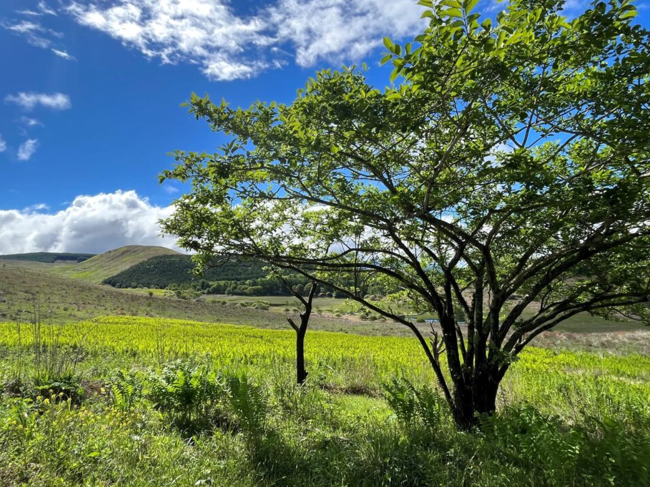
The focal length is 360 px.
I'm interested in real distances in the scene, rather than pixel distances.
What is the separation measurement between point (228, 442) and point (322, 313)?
187ft

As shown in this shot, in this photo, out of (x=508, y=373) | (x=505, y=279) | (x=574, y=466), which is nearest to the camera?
(x=574, y=466)

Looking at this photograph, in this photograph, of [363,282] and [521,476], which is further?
[363,282]

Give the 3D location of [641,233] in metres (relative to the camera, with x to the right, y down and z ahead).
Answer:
(3.87, -0.13, 4.44)

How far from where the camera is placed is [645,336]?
25.2 m

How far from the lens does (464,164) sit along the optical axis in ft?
16.1

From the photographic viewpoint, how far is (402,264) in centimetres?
754

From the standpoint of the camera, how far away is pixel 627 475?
3.27m

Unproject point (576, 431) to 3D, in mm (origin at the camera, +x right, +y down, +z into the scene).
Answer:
(2656, 1991, 3828)

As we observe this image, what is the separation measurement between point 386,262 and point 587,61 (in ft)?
13.3

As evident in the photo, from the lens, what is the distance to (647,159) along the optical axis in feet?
14.7

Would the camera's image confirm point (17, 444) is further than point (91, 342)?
No

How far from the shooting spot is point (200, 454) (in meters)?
4.28

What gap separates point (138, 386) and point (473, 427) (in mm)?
5805

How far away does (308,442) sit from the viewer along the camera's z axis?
516cm

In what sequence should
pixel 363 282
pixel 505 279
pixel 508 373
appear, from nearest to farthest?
pixel 505 279
pixel 363 282
pixel 508 373

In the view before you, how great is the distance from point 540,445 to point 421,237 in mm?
3334

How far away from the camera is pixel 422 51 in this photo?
296 cm

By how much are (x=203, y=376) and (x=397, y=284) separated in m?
4.08

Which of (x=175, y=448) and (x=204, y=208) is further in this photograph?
(x=204, y=208)

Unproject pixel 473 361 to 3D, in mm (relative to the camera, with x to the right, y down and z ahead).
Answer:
(2654, 2122, 6450)

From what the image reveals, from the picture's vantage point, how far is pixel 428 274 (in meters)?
7.37

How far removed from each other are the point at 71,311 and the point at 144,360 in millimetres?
24786
